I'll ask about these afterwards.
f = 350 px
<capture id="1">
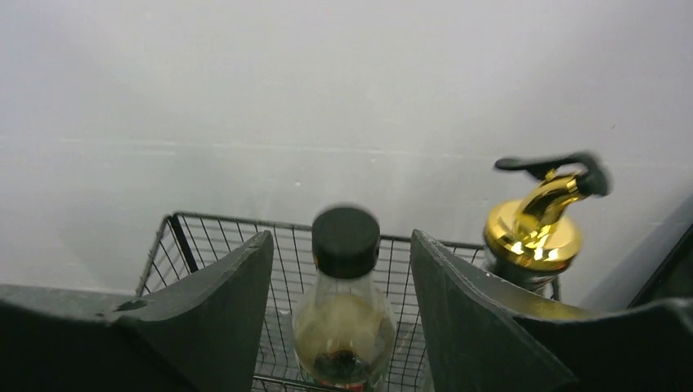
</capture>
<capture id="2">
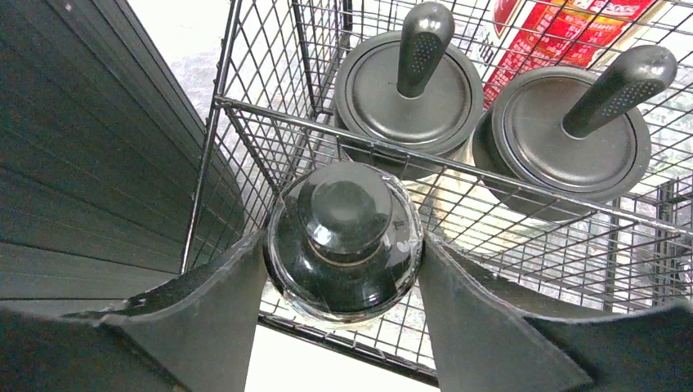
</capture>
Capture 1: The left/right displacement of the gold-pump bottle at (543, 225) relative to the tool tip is 7 cm right.
